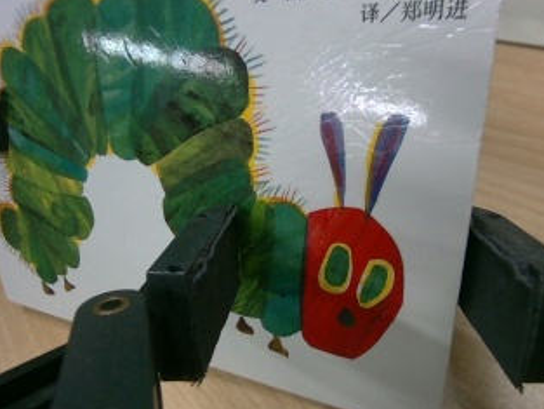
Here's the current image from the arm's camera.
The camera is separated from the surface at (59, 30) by 0.10 m.
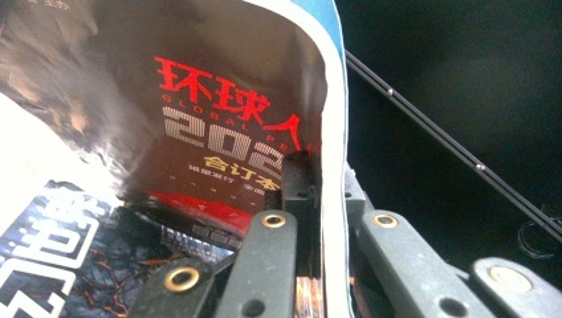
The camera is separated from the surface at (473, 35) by 0.90 m.
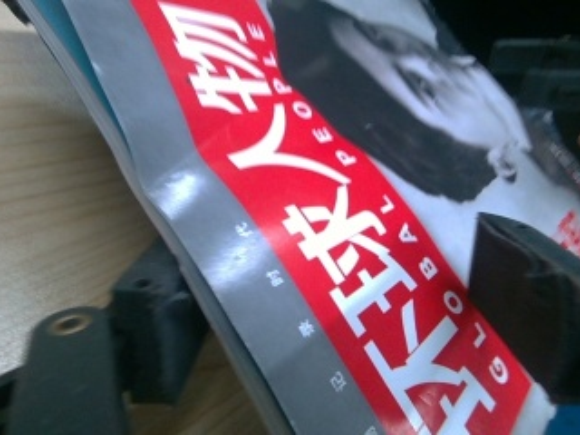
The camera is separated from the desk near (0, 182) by 0.12 m.
